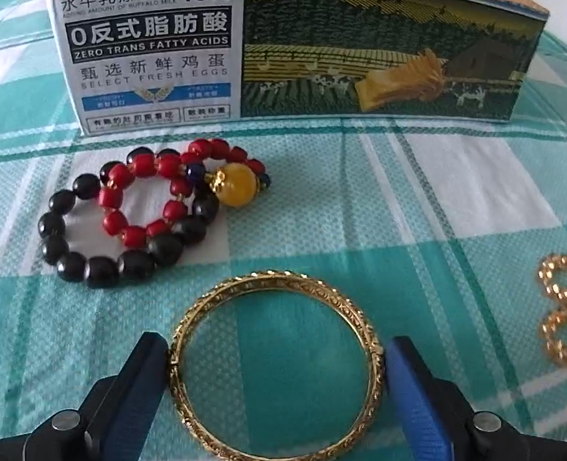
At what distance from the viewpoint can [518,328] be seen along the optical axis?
0.454 feet

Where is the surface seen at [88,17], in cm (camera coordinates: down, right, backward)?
(-9.4, -8.5, -14.3)

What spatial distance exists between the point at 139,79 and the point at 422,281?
157mm

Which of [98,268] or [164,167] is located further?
[164,167]

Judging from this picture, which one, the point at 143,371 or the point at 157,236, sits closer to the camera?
the point at 143,371

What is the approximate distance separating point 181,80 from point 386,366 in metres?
0.155

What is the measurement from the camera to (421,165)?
0.650 ft

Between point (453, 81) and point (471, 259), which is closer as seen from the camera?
point (471, 259)

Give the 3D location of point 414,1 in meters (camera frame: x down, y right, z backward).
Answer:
(-0.112, 0.064, -0.164)

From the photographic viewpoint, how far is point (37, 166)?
0.570 ft

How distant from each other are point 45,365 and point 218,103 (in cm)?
14.6

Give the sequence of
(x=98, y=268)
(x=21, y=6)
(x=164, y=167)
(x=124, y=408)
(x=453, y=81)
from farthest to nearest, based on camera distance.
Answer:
(x=21, y=6) → (x=453, y=81) → (x=164, y=167) → (x=98, y=268) → (x=124, y=408)

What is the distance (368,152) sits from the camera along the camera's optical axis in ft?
0.654

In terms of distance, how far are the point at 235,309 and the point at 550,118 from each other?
0.956 feet

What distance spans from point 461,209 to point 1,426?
211 millimetres

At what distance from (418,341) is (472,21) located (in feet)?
0.547

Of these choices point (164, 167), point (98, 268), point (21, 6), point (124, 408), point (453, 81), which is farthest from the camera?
point (21, 6)

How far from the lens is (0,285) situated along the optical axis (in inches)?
5.06

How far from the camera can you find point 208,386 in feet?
0.381

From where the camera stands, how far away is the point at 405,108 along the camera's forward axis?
0.719ft

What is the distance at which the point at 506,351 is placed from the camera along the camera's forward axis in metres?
0.131

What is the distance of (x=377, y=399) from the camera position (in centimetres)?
11.3

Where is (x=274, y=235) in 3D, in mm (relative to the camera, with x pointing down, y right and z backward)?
(2, -4, -158)
